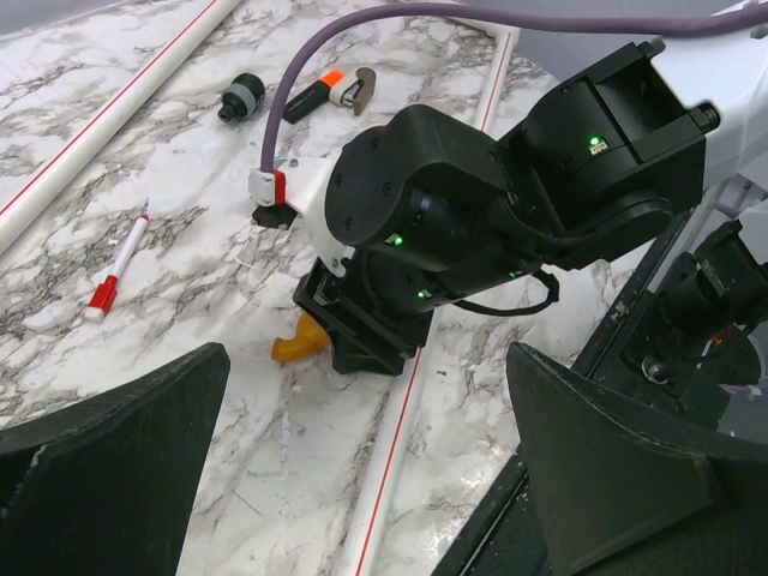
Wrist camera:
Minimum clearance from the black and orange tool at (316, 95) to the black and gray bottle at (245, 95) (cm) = 2.5
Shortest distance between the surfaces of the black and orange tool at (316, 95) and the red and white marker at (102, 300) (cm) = 19.9
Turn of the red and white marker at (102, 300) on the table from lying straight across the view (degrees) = 79
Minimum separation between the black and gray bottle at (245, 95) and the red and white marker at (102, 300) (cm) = 14.3
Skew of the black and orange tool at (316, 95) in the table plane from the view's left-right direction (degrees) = 56
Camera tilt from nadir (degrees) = 32
